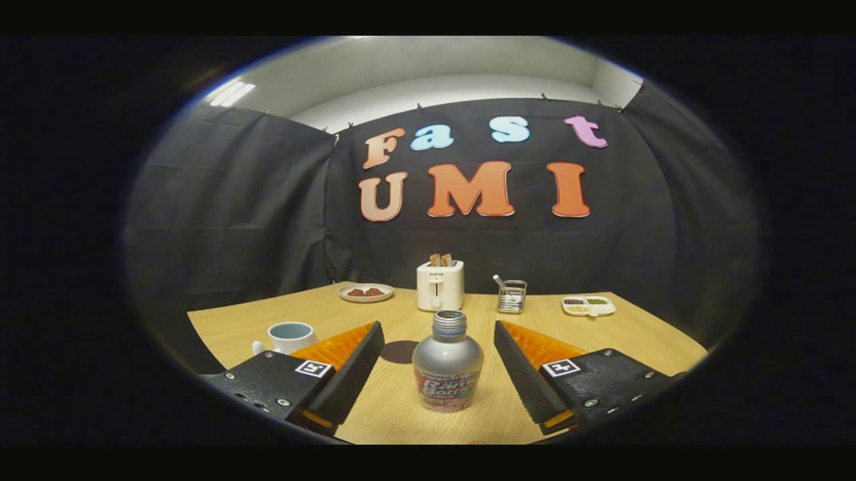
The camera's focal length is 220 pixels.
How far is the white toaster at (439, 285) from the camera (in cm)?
63.2
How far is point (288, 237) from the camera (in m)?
0.88
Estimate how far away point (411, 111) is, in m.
0.98
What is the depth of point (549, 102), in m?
0.74
